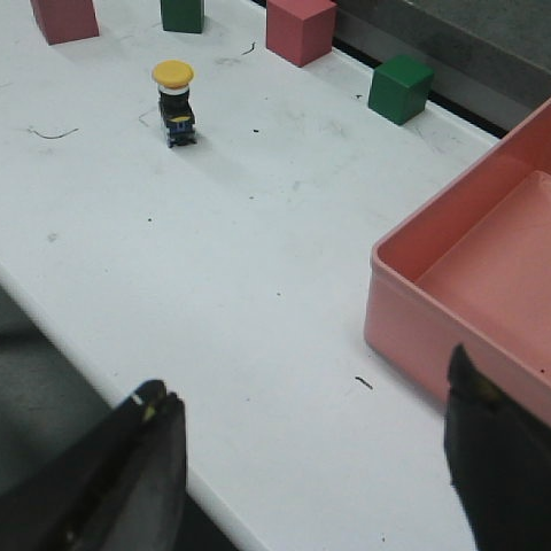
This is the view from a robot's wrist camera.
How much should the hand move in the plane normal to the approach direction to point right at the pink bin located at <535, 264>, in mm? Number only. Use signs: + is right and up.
[204, -109]
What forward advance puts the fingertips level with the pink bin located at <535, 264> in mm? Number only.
378
